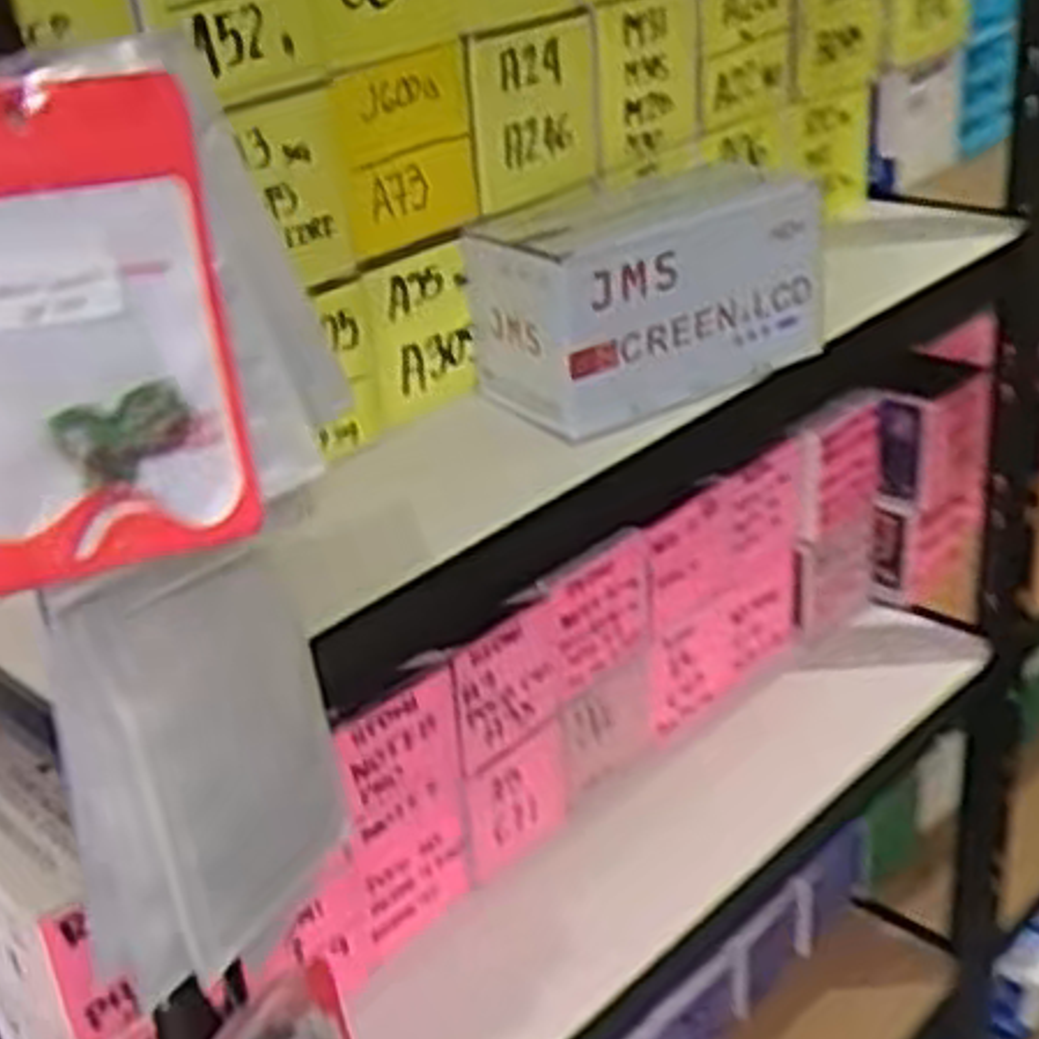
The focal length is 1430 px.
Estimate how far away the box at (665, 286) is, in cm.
79.4
